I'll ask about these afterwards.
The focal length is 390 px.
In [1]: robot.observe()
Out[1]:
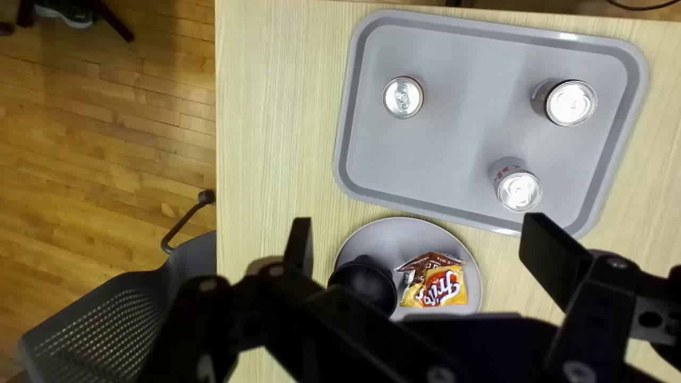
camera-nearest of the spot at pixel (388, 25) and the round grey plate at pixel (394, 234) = spot at pixel (388, 25)
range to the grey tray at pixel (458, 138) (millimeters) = 612
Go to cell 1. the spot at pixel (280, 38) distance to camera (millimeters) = 641
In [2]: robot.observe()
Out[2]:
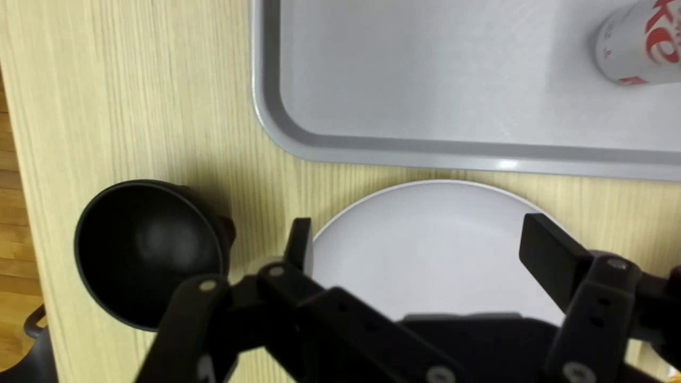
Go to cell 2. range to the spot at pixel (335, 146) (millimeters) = 306
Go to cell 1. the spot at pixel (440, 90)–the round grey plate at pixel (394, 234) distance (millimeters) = 253
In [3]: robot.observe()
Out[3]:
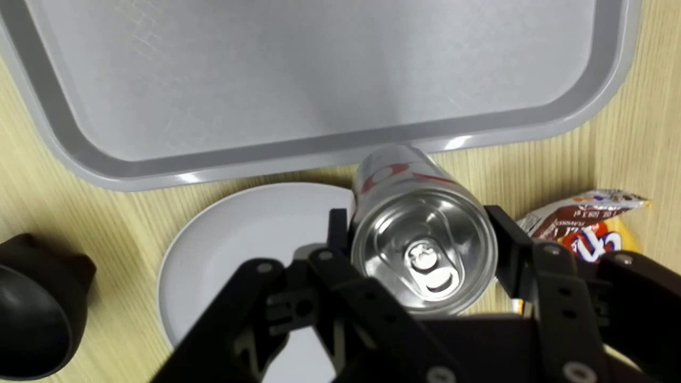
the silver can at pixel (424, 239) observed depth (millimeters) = 145
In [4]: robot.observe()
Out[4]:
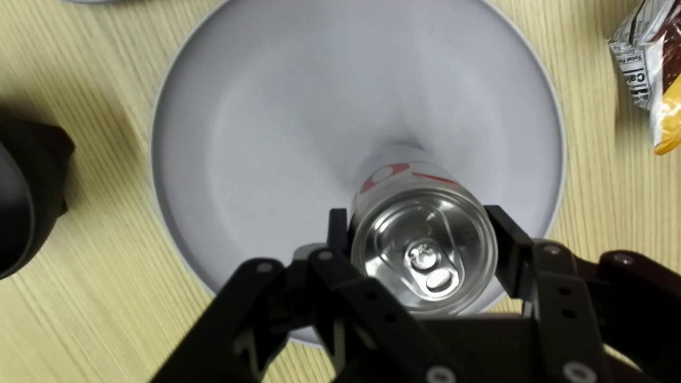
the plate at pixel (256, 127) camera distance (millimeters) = 254
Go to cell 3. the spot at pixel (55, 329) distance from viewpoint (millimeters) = 345
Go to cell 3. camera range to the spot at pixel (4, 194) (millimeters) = 322
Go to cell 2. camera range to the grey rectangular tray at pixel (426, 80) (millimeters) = 300
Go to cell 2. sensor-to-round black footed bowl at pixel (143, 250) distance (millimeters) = 343
